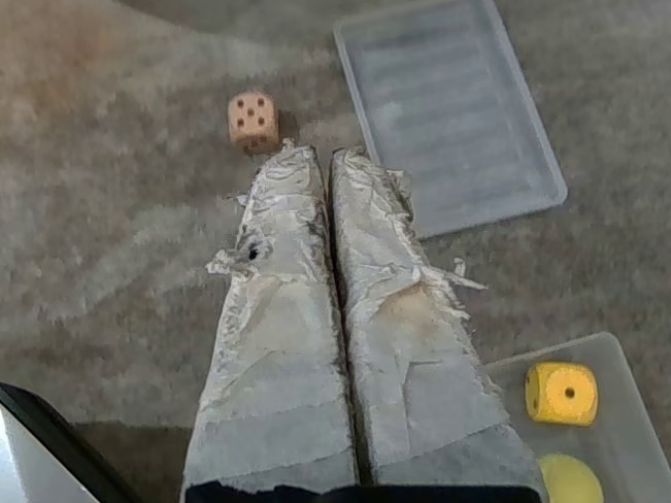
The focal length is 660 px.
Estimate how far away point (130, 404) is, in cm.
66.7
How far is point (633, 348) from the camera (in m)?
0.64
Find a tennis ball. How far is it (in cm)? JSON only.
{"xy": [574, 496], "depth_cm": 55.1}
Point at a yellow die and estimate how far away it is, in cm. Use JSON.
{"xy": [561, 395], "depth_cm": 58.0}
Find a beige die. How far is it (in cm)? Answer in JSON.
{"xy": [254, 120], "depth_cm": 69.5}
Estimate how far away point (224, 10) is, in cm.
79.7
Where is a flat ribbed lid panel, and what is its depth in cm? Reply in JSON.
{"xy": [447, 109], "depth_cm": 72.9}
